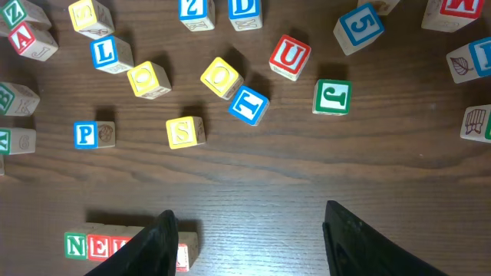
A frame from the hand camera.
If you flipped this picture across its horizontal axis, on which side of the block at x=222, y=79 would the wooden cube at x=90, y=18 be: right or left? left
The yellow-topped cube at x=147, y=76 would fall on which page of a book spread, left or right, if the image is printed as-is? left
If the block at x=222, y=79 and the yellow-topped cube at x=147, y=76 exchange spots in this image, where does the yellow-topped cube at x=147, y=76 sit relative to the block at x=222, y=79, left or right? right
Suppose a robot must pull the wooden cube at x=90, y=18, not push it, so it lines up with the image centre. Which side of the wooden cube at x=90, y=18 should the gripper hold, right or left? right
